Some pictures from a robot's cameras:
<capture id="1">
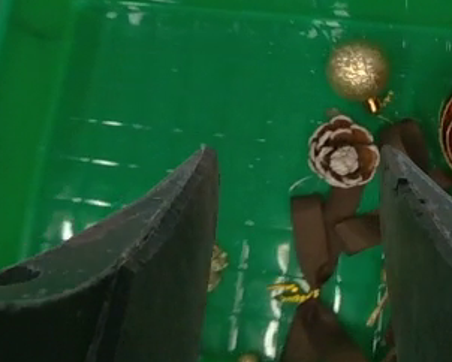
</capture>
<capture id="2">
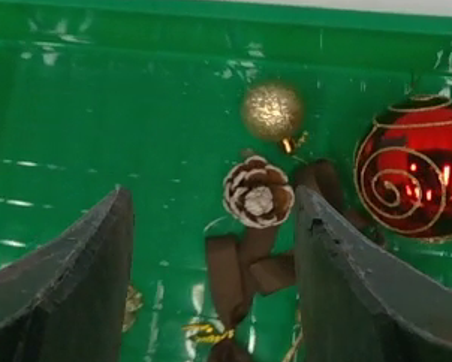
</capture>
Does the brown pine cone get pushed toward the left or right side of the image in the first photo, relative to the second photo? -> right
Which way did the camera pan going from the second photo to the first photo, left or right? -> left
